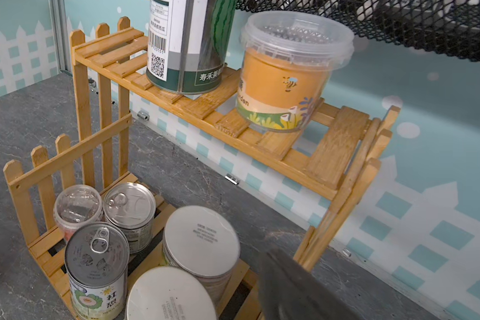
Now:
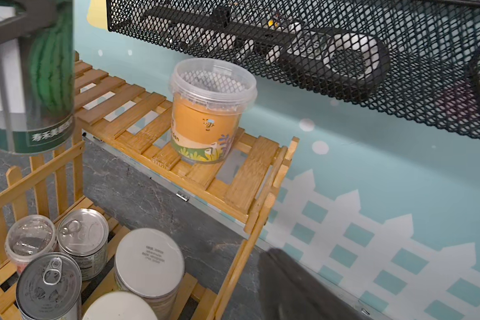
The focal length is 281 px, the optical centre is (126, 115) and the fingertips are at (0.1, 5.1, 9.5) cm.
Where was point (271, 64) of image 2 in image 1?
[363, 22]
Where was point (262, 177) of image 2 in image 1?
[352, 150]
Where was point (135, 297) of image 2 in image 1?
[187, 274]
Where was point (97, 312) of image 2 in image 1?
[146, 285]
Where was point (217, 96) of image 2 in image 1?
[304, 47]
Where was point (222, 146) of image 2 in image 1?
[302, 112]
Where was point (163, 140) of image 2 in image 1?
[227, 106]
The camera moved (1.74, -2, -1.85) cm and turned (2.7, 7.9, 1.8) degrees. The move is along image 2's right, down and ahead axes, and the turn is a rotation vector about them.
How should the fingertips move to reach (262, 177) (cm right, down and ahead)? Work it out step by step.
In image 1: (352, 150)
Lens distortion: small
Without the rotation = (352, 150) rotated by (-2.7, -7.9, -1.8) degrees = (296, 154)
Disparity in x = 296 − 262 = 34 px
Pixels from centre = 296 − 126 = 170 px
Depth = (focal length × move right − pixels from centre × move ahead) ÷ disparity = (281 × 1.74 − 170 × (-1.85)) ÷ 34 = (488.94 − (-314.5)) ÷ 34 = 803.44 ÷ 34 = 23.6 cm
Right of the camera ≈ 11.5 cm
Down from the camera ≈ 4.9 cm
Offset = (right, down, depth) − fingertips = (11.5, 4.9, 23.6) − (0.1, 5.1, 9.5) = (11.4, -0.2, 14.1) cm
Is that point where the fingertips would close? no
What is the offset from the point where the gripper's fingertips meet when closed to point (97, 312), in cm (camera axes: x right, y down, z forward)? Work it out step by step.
In image 1: (146, 285)
Lens distortion: small
Without the rotation = (146, 285) rotated by (-2.7, -7.9, -1.8) degrees = (113, 303)
Disparity in x = 113 − 97 = 16 px
Pixels from centre = 113 − 126 = -13 px
Depth = (focal length × move right − pixels from centre × move ahead) ÷ disparity = (281 × 1.74 − (-13) × (-1.85)) ÷ 16 = (488.94 − 24.05) ÷ 16 = 464.89 ÷ 16 = 29.1 cm
Right of the camera ≈ -3.0 cm
Down from the camera ≈ 19.1 cm
Offset = (right, down, depth) − fingertips = (-3.0, 19.1, 29.1) − (0.1, 5.1, 9.5) = (-3.1, 14.0, 19.6) cm
Is that point where the fingertips would close? no
